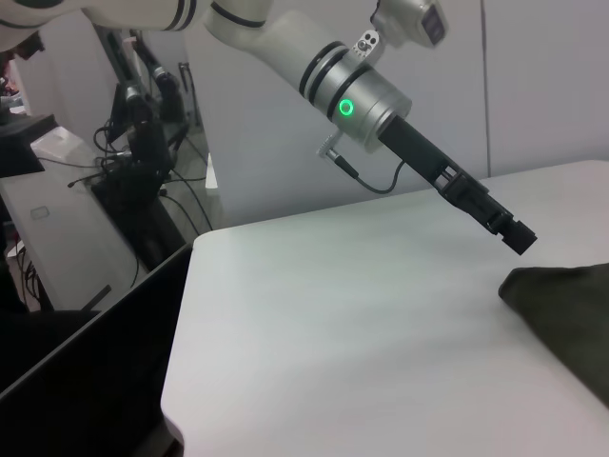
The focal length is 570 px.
Give me the range from the camera to the point at (251, 387). Roughly is fine. Don't use digits.
Answer: four hundred seventy-four millimetres
For this image, determine the depth of the point at (540, 47). Roughly is fine. Don't use digits.
Answer: seven hundred ninety millimetres
Looking at this photo, what's the depth of the point at (36, 139)? Roughly is fine. Don't use digits.
Answer: one thousand seven hundred fifty-two millimetres
Where along the depth axis is the point at (324, 135), counting from the camera? Roughly is fine. Don't use digits.
Answer: eight hundred twenty-four millimetres
Of the two, the point at (373, 339) and the point at (37, 321), which is closest to the camera?
Answer: the point at (373, 339)
distance the point at (324, 135) and the point at (251, 387)
Roughly is fine. Don't use digits.
Answer: four hundred forty-four millimetres
Find the distance between the point at (283, 324) and the camera. Roughly is fine. Don't use digits.
Answer: five hundred fifty-nine millimetres
